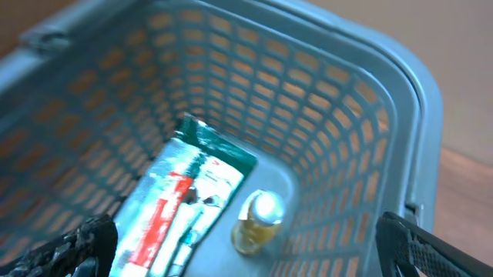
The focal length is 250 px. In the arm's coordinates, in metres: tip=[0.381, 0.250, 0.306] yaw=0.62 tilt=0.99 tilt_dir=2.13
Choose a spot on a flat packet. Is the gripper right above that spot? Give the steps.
Flat packet: pixel (181, 204)
Going straight down, the gripper lands at: (227, 268)
Error right in the image ~ -0.067 m
Error up in the image ~ 0.075 m
Image right, in the arm's axes = (cos(yaw), sin(yaw)) = (cos(0.62), sin(0.62)) = (0.814, 0.581)
Image up, in the arm's axes = (-sin(yaw), cos(yaw)) = (-0.581, 0.814)
Move = error right * image right + error up * image up = -0.067 * (0.814, 0.581) + 0.075 * (-0.581, 0.814) = (-0.098, 0.022) m
Goal = tip + move = (0.381, 0.250) + (-0.098, 0.022) = (0.283, 0.272) m
Distance to move = sqrt((-0.098)**2 + 0.022**2) = 0.100 m
Lined up (within 0.02 m)? 0.100 >= 0.02, so no
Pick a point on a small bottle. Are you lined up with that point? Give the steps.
Small bottle: pixel (256, 219)
Going straight down, the gripper lands at: (227, 268)
Error right in the image ~ 0.022 m
Error up in the image ~ 0.035 m
Image right, in the arm's axes = (cos(yaw), sin(yaw)) = (cos(0.62), sin(0.62)) = (0.814, 0.581)
Image up, in the arm's axes = (-sin(yaw), cos(yaw)) = (-0.581, 0.814)
Move = error right * image right + error up * image up = 0.022 * (0.814, 0.581) + 0.035 * (-0.581, 0.814) = (-0.002, 0.041) m
Goal = tip + move = (0.381, 0.250) + (-0.002, 0.041) = (0.379, 0.291) m
Distance to move = sqrt((-0.002)**2 + 0.041**2) = 0.041 m
Lined up (within 0.02 m)? 0.041 >= 0.02, so no
